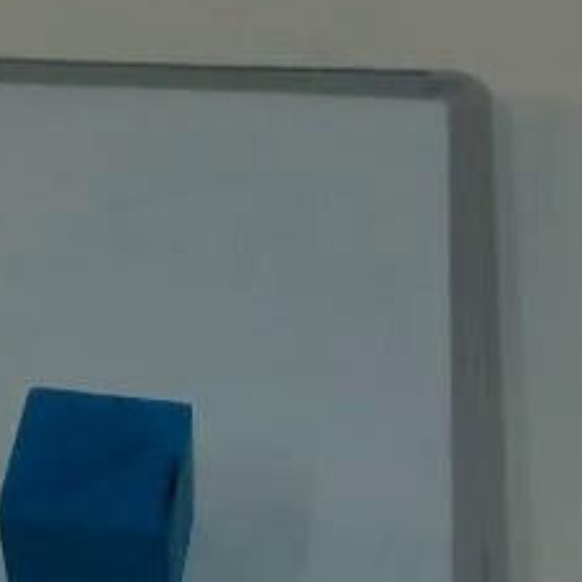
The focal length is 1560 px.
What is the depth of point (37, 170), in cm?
61.1
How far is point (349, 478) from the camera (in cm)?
50.3
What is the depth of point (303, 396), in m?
0.527
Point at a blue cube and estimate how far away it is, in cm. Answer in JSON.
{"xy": [96, 508], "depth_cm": 43.0}
